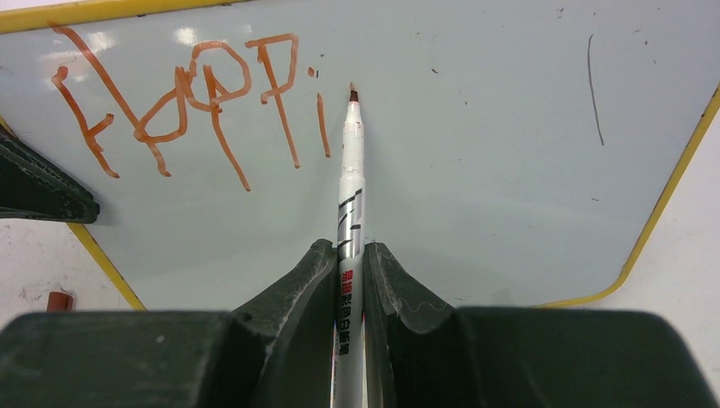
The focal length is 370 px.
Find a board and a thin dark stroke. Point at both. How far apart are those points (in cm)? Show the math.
Board: at (536, 99), depth ≈ 15.5 cm
Thin dark stroke: at (591, 34), depth ≈ 14.2 cm
Gap in the image plane ≈ 2.7 cm
Depth gap = 15.5 − 14.2 = 1.3 cm
Total distance = √(gap in the image plane² + depth gap²) = √(2.7² + 1.3²) = 3.0 cm
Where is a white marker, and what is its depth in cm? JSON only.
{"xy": [351, 210], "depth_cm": 13.3}
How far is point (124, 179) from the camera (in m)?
0.152
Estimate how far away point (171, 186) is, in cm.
15.7
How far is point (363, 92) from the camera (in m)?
0.144
